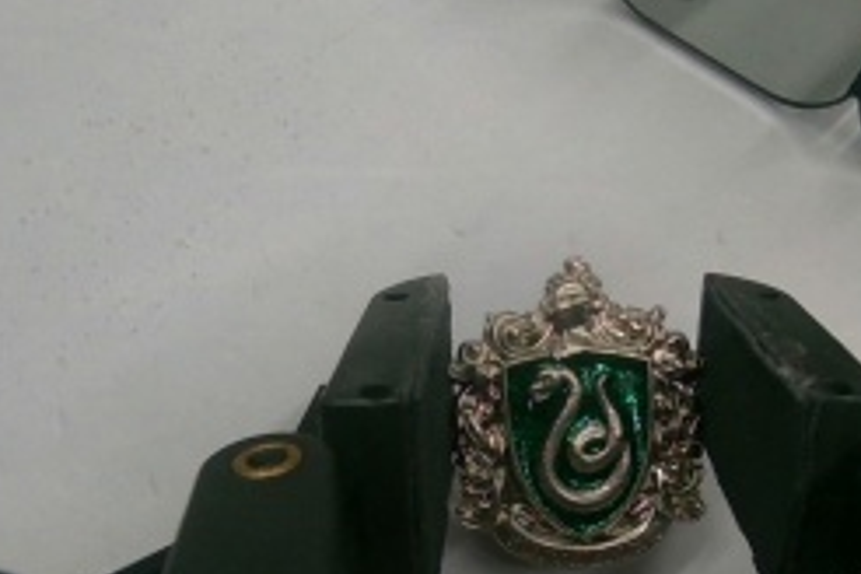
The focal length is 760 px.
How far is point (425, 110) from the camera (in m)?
0.14
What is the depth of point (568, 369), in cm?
9.1
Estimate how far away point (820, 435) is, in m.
0.07
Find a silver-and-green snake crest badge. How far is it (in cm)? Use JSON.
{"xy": [575, 379], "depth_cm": 9.1}
